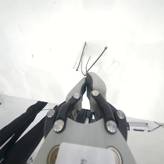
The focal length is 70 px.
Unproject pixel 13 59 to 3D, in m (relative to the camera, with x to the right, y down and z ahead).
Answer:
(-0.256, -0.088, 0.270)

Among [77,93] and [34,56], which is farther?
[34,56]

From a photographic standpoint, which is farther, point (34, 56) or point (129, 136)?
point (129, 136)

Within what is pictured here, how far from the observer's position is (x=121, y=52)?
0.16 m

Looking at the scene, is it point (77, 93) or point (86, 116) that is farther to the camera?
point (86, 116)

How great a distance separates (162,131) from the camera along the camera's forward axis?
1.02 metres

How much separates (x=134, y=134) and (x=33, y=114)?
1589 mm

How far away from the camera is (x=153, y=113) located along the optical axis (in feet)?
0.72

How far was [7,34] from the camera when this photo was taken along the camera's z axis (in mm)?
227

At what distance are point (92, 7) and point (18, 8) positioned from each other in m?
0.20

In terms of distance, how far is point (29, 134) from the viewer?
74.9cm

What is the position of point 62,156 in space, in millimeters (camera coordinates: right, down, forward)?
(-12, 45, 46)

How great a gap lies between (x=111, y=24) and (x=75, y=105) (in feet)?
0.60

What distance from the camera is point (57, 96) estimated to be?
0.30 metres

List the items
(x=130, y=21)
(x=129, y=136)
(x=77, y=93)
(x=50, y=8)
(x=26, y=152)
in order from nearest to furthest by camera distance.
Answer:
1. (x=77, y=93)
2. (x=130, y=21)
3. (x=50, y=8)
4. (x=26, y=152)
5. (x=129, y=136)

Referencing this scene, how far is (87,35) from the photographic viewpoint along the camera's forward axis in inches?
6.53

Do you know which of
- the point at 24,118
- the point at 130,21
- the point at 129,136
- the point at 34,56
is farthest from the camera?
the point at 129,136

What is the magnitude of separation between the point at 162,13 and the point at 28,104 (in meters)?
2.19

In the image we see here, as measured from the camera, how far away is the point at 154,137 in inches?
44.22

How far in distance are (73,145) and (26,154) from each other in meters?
0.96

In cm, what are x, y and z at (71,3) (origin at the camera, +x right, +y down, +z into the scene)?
(-2.3, -17.8, 14.5)

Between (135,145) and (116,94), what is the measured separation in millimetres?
1809

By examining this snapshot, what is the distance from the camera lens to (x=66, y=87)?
0.872ft
